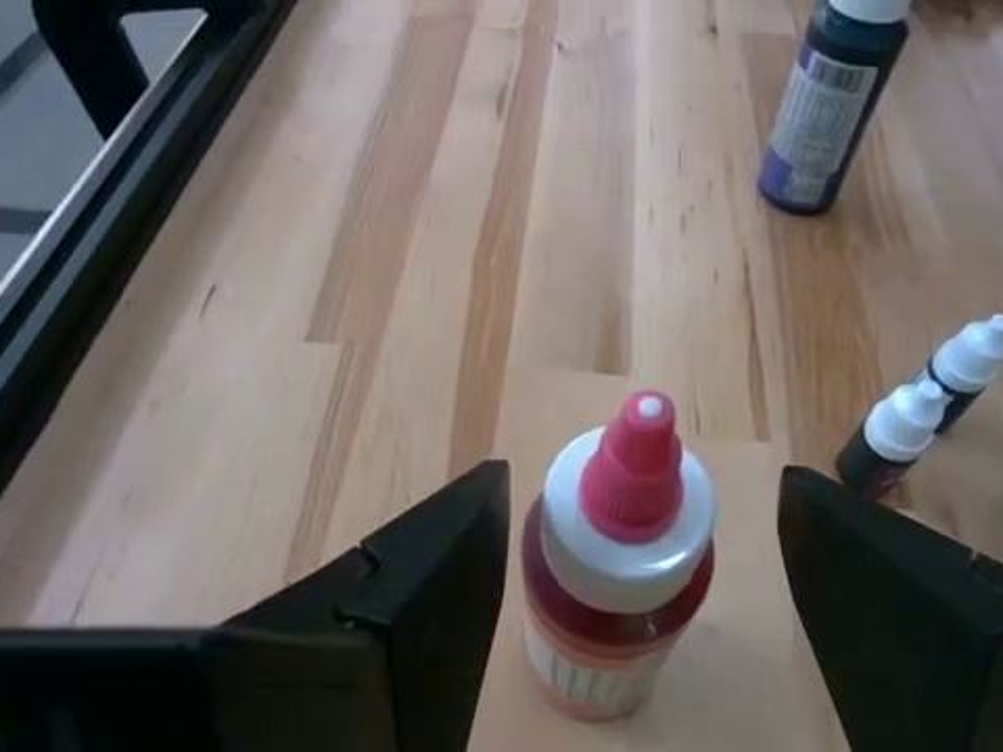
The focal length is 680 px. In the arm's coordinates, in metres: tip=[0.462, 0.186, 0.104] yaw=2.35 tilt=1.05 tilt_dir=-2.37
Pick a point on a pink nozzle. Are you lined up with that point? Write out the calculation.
Pink nozzle: at (634, 481)
Going straight down, the gripper lands at: (659, 499)
Error right in the picture ~ -0.005 m
Error up in the picture ~ -0.004 m
Picture right, in the arm's axes = (cos(yaw), sin(yaw)) = (cos(2.35), sin(2.35)) = (-0.703, 0.711)
Picture up, in the arm's axes = (-sin(yaw), cos(yaw)) = (-0.711, -0.703)
Move = error right * picture right + error up * picture up = -0.005 * (-0.703, 0.711) + (-0.004) * (-0.711, -0.703) = (0.006, -0.001) m
Goal = tip + move = (0.462, 0.186) + (0.006, -0.001) = (0.468, 0.185) m
Distance to move = sqrt(0.006**2 + (-0.001)**2) = 0.006 m
Lined up (within 0.02 m)? 0.006 < 0.02, so yes
